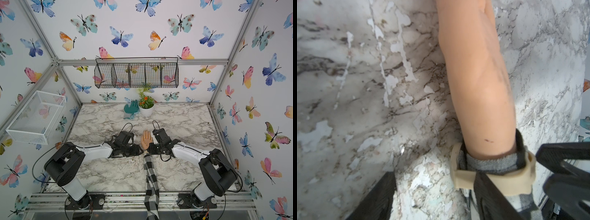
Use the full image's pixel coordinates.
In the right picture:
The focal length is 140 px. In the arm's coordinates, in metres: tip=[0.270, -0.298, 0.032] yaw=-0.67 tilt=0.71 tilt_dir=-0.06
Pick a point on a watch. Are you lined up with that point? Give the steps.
Watch: pixel (507, 180)
Spot straight below the gripper: (418, 164)
Gap right in the image ≈ 0.038 m
Gap up in the image ≈ 0.000 m
Image right, in the arm's axes = (cos(yaw), sin(yaw)) = (cos(-0.67), sin(-0.67)) = (0.784, -0.621)
Image up, in the arm's axes = (-sin(yaw), cos(yaw)) = (0.621, 0.784)
Move = gap right · image right + gap up · image up = 0.038 · (0.784, -0.621) + 0.000 · (0.621, 0.784) = (0.030, -0.024) m
Goal = tip + move = (0.270, -0.298) + (0.030, -0.024) = (0.300, -0.322) m
Distance to move = √(0.030² + (-0.024)²) = 0.038 m
Lined up (within 0.02 m)? 0.038 ≥ 0.02, so no
